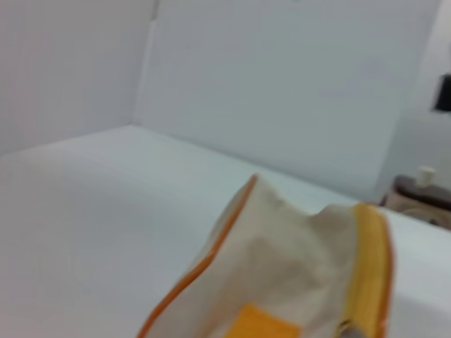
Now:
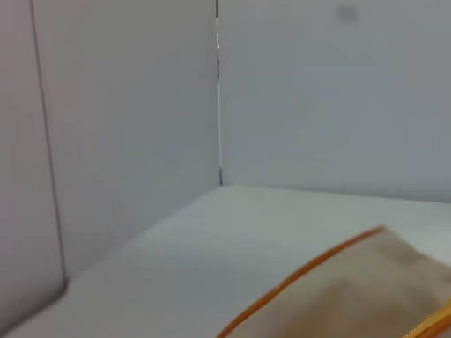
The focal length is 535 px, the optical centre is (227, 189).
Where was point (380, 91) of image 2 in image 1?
[306, 73]
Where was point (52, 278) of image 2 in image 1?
out of view
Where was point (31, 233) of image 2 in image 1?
out of view
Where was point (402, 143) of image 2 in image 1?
[313, 128]
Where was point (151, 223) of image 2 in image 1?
[49, 141]
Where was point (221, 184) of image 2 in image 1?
[133, 124]
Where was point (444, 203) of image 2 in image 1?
[335, 192]
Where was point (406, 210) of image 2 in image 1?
[300, 190]
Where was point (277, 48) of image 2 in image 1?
[221, 3]
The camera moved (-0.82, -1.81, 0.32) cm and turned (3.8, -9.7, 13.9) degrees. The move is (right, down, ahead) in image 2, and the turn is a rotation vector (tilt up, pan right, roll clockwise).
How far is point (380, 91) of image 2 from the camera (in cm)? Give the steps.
Match in image 1: (306, 73)
Lens distortion: small
With the camera's turn undone = (306, 73) rotated by (-3.8, 9.7, -13.9) degrees = (372, 79)
Parallax in y = 79 - 91 = -12 px
Pixels from centre = 79 - 189 = -110 px
Depth = (focal length × move down - pixels from centre × move ahead) / parallax = (535 × (-1.81) - (-110) × 0.32) / (-12) = (-968.35 - (-35.2)) / (-12) = -933.15 / (-12) = 77.8 cm
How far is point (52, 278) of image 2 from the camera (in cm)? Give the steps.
Match in image 1: out of view, so can't triangulate
Estimated depth ≈ 53.3 cm
